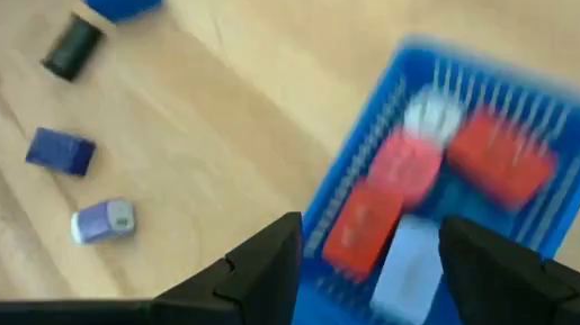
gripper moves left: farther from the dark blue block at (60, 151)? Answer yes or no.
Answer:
No.
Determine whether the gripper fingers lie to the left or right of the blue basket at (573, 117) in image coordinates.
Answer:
left
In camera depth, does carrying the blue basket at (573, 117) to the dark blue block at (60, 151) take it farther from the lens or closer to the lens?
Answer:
farther
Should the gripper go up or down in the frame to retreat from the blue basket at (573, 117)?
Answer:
down
